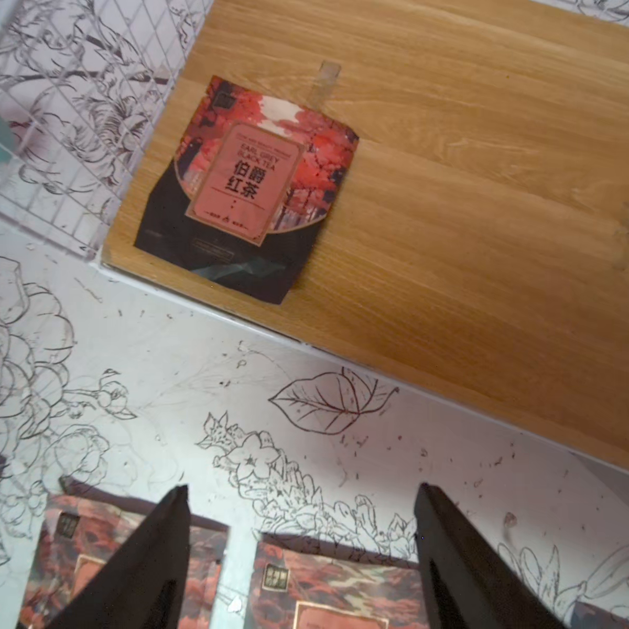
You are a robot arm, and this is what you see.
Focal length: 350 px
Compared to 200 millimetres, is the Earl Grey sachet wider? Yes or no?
No

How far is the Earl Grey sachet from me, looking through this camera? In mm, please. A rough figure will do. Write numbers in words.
One hundred sixty-one millimetres

